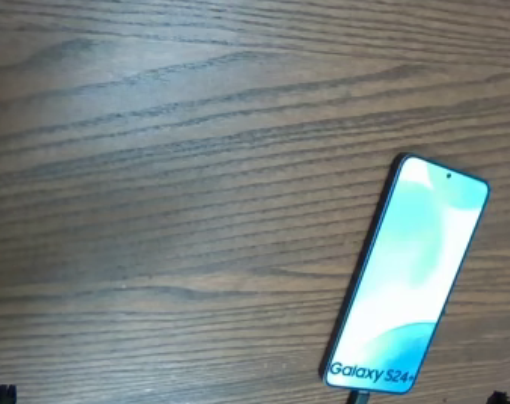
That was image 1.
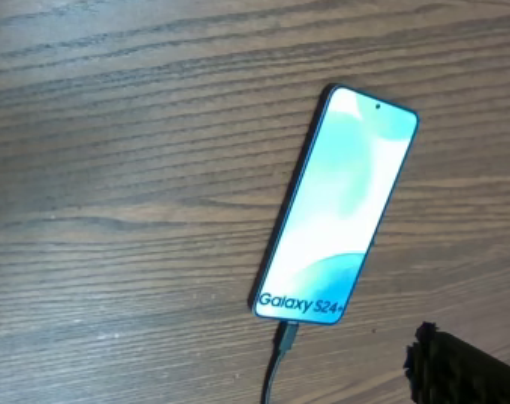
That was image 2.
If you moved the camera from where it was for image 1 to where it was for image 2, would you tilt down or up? down
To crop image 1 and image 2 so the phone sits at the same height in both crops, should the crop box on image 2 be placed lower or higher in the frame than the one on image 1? higher
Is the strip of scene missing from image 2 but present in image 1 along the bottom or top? top
